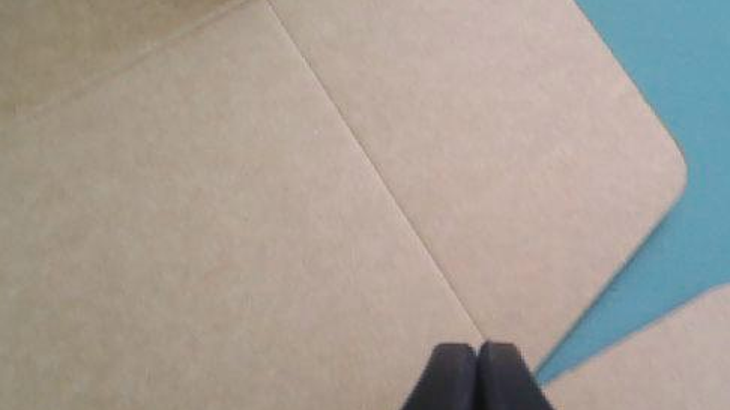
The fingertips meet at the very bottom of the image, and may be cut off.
forward reach from the fingertips to the lid at x=214, y=251:
13.7 cm.
the lid at x=214, y=251 lateral position vs fingertips:
Left 9.2 cm.
